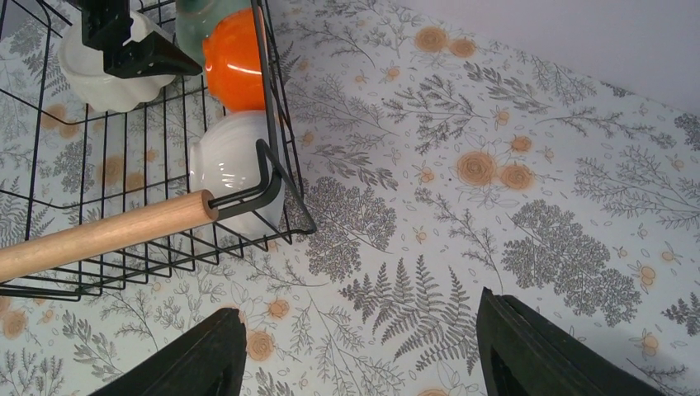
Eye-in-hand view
Alignment to the orange bowl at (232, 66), two components please: lateral and vertical.
Left: 0.123 m and up: 0.044 m.

Along the approach axis only, how far from the fingertips to the orange bowl?
0.283 m.

